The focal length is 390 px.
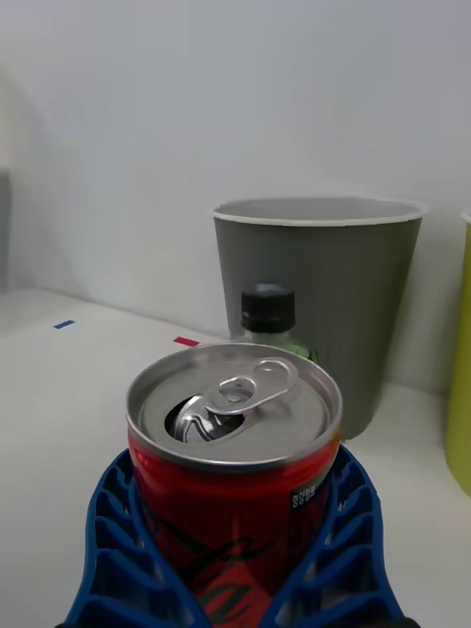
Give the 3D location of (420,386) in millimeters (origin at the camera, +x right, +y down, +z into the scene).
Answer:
(232, 89, 477)

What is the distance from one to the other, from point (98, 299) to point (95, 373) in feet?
0.940

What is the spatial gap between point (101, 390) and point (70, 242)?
400 millimetres

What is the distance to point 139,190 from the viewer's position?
0.621 m

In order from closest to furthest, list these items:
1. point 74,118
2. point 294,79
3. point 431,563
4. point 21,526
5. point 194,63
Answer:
point 431,563 → point 21,526 → point 294,79 → point 194,63 → point 74,118

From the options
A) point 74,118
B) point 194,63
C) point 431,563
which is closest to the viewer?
point 431,563

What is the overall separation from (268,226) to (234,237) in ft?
0.139

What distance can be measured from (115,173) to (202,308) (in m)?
0.268

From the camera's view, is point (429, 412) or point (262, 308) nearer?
point (262, 308)

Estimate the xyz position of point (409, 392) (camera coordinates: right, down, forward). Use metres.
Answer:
(0.215, 0.096, 0.469)

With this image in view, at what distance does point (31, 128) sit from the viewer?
0.708 meters

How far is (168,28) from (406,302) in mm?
463

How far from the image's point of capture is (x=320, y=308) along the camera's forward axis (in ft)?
1.034

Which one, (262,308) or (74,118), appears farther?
(74,118)

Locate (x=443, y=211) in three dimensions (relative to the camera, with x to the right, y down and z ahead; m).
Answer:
(0.215, -0.107, 0.393)

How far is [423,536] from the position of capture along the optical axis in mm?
293

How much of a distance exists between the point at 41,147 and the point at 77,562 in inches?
27.67

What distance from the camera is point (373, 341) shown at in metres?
0.350

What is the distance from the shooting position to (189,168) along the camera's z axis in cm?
55.3

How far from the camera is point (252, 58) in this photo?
1.482 ft

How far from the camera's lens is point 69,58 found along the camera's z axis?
1.983 feet

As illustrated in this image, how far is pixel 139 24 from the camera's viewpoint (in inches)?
20.34
